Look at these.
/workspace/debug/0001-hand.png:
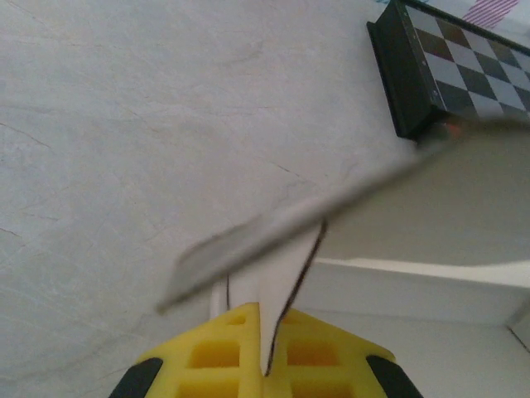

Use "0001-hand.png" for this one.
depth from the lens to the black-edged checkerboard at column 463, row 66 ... 0.33 m.
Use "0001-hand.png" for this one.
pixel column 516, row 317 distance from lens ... 0.24 m.
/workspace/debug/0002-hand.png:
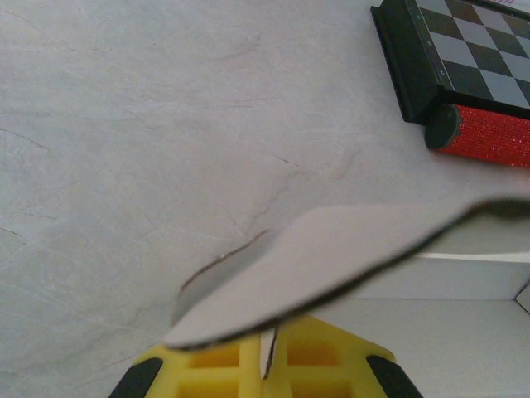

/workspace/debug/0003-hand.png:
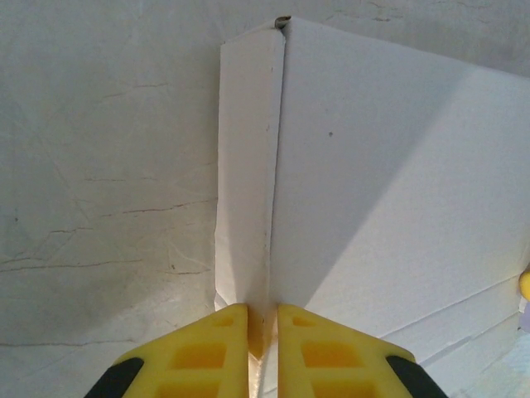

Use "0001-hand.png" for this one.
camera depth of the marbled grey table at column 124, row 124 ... 0.21 m.
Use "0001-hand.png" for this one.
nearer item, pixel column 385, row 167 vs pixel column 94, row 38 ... Pixel column 94, row 38.
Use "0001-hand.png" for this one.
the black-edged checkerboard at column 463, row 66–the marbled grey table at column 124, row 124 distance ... 0.33 m.
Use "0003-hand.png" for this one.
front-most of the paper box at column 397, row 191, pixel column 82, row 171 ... Pixel column 82, row 171.
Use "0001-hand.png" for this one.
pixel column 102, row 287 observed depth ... 0.16 m.
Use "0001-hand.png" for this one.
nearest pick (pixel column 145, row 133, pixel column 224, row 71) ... Pixel column 145, row 133.
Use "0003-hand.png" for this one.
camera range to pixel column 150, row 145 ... 0.09 m.
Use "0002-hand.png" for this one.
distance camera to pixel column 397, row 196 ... 0.24 m.
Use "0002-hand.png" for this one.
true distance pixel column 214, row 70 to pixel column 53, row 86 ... 0.11 m.
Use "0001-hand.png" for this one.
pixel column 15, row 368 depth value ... 0.13 m.
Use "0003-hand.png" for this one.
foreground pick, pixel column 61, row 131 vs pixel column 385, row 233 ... Pixel column 61, row 131.
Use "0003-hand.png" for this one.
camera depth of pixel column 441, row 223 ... 0.13 m.
